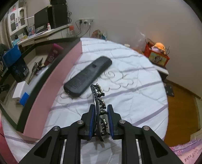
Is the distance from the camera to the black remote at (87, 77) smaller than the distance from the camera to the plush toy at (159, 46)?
Yes
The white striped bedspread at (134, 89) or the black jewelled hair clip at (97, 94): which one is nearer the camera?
The black jewelled hair clip
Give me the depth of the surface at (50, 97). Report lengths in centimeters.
12.6 cm
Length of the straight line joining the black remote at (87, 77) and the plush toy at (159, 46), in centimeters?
103.9 cm
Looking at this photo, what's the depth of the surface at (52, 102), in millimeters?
132 mm
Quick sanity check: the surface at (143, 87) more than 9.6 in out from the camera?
No
